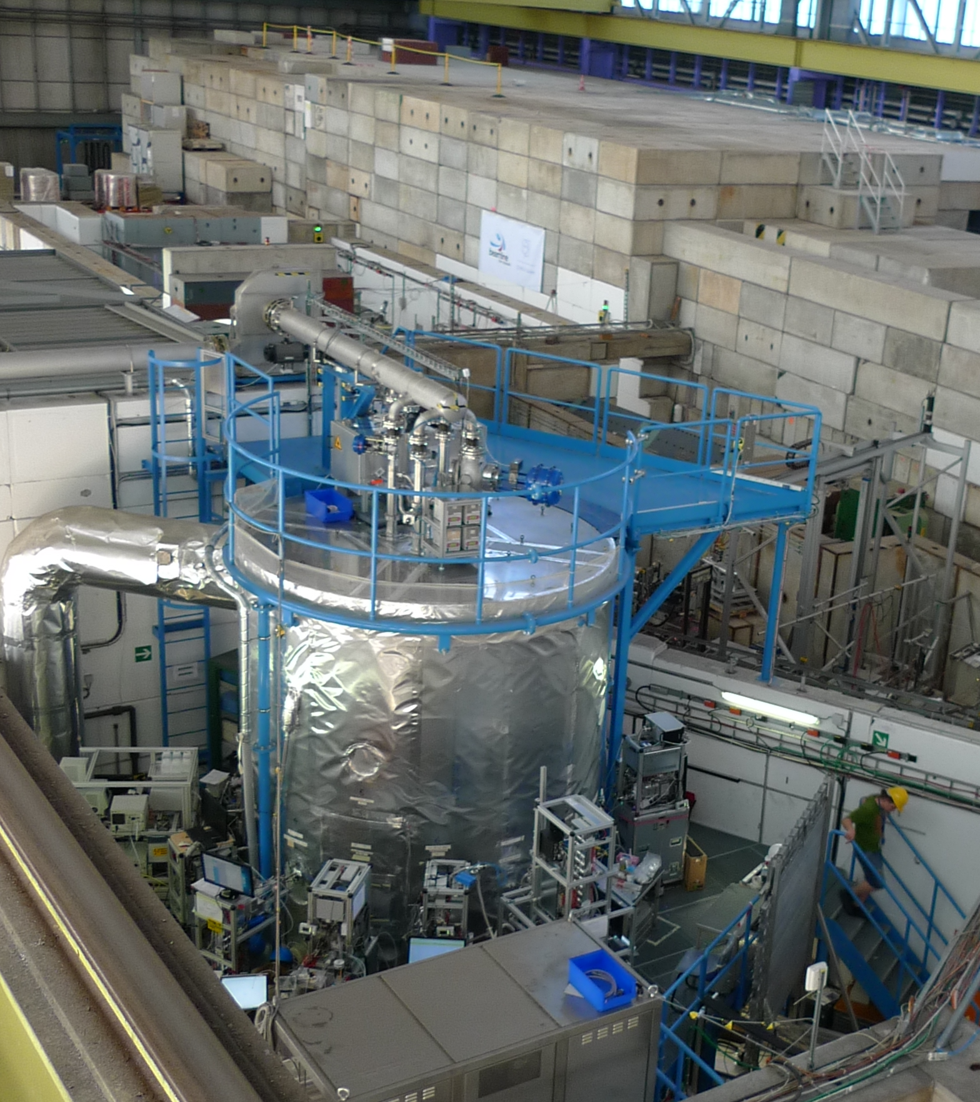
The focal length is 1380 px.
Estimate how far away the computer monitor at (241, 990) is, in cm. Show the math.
Endpoints: (221, 983), (267, 983)
Real size: about 31.7 cm
Size in pixels = 267 - 221 = 46 px
Depth = focal length * real size / size in pixels = 1380 * 31.7 / 46 = 951.0 cm
